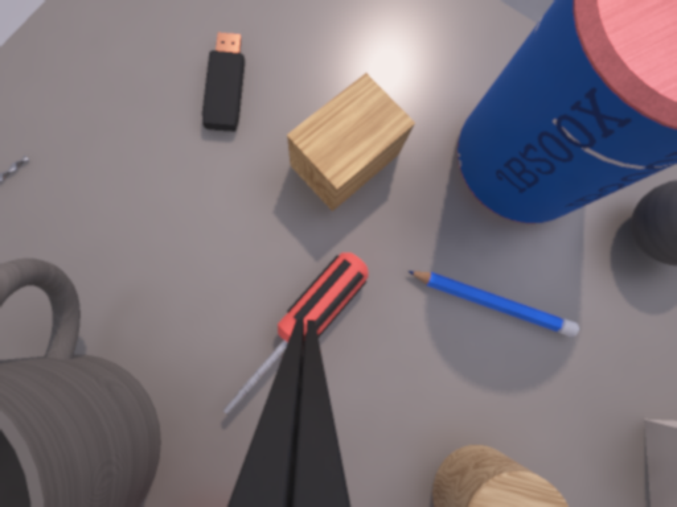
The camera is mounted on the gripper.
how far away is the block at (348, 140) from the camera in this shot
Give it in centimeters. A rough figure will do. Say it as you would aloud. -> Nineteen centimetres
Taking 10 centimetres as the threshold, is the spot at pixel (164, 170) beyond it from the camera? True or false? -> True
Give the depth of the can at (577, 110) relative to the camera. Give it in centimeters. A rough figure will do. Say it as you would aloud. -> Fourteen centimetres
